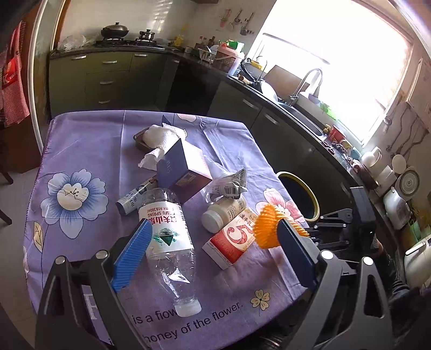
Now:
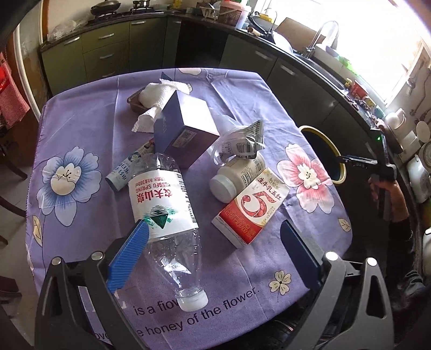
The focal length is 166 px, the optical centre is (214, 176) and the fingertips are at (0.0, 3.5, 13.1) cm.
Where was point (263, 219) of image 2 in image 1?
[244, 246]
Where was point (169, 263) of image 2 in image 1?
[172, 274]
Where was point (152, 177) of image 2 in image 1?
[162, 206]
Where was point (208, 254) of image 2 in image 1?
[199, 273]
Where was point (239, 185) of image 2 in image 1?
[225, 219]
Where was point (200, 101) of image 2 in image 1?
[197, 150]
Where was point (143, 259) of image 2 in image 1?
[145, 269]
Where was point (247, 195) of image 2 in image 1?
[231, 227]
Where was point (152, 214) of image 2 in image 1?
[161, 234]
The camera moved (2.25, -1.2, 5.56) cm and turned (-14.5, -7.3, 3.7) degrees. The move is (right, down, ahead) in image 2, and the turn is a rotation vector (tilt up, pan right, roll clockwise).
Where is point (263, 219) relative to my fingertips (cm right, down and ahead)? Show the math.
Match in image 1: (244, 246)
Lens distortion: too large to triangulate
Depth by eye ≈ 19.7 cm
Right of the camera ≈ 6.2 cm
Down from the camera ≈ 5.4 cm
Offset = (right, down, depth) − fingertips = (6.2, 5.4, 19.7) − (0.0, 3.5, 13.1) = (6.2, 1.9, 6.6) cm
Between the fingers? no
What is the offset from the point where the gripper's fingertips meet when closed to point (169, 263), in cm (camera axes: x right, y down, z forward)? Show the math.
Match in image 1: (172, 274)
Lens distortion: too large to triangulate
Depth by eye ≈ 13.7 cm
Right of the camera ≈ -4.2 cm
Down from the camera ≈ 8.2 cm
Offset = (right, down, depth) − fingertips = (-4.2, 8.2, 13.7) − (0.0, 3.5, 13.1) = (-4.2, 4.7, 0.6) cm
Between the fingers? no
